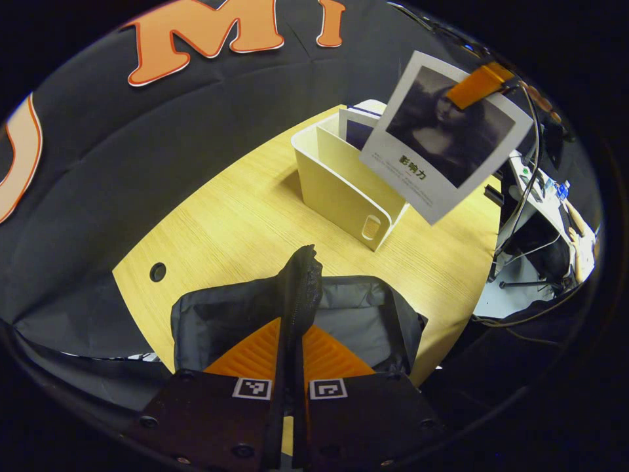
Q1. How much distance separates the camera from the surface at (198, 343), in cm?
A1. Close to 27.2 cm.

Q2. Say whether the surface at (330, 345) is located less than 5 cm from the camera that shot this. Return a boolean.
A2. false

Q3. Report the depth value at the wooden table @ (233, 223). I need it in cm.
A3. It's about 48.7 cm away.

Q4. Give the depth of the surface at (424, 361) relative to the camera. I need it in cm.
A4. Its depth is about 32.5 cm.

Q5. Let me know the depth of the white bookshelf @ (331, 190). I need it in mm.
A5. Roughly 385 mm from the viewpoint.

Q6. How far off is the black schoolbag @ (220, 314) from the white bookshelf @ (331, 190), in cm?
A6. Just about 32.8 cm.

